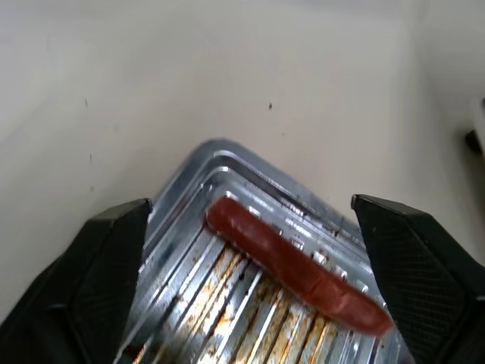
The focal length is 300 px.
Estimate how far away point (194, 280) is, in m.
0.141
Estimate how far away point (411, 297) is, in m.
0.069
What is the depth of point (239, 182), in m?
0.166
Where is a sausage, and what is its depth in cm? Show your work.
Location: (317, 287)
Opposite edges: (210, 207), (384, 334)
Apparent size = √((384 - 210)² + (334 - 207)²) = 215 px
Physical size ≈ 11.2 cm
Distance = focal length × physical size / apparent size = 300 × 11.2 / 215 = 15.6 cm
